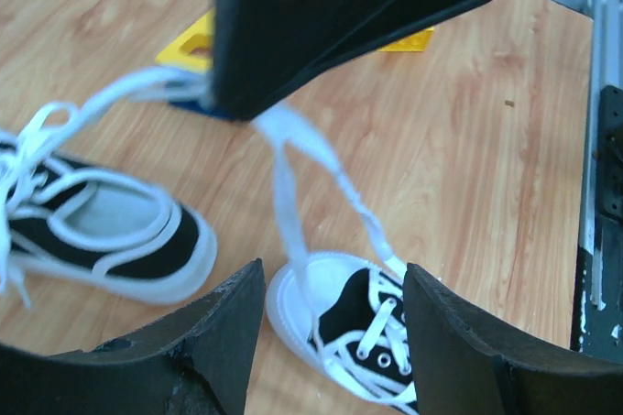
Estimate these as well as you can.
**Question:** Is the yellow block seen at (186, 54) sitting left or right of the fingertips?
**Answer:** left

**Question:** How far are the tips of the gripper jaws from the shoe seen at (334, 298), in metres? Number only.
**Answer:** 0.154

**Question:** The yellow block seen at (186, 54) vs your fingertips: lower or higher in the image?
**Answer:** higher

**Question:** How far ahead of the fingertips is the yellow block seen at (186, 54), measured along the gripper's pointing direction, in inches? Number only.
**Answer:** 11.6

